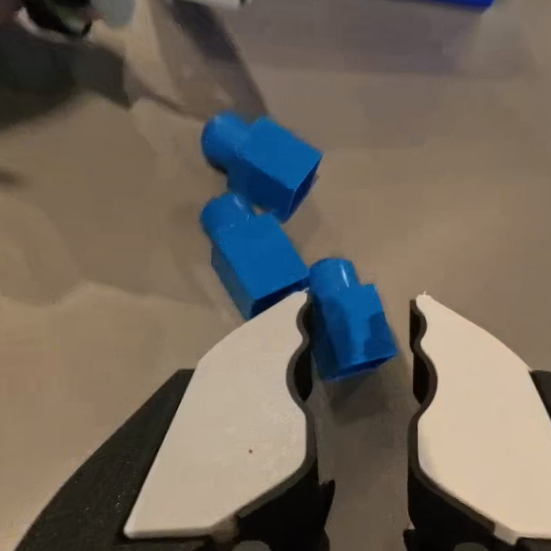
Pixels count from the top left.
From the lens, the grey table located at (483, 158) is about 0.30 metres away.
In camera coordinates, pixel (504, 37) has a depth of 0.38 metres.
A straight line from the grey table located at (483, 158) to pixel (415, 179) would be 0.07 metres long.
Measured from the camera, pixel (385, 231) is 0.26 metres away.
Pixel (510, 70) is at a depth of 0.36 metres.
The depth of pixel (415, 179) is 0.28 metres.
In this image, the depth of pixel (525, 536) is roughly 0.05 metres.
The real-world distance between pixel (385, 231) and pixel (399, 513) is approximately 0.16 metres.
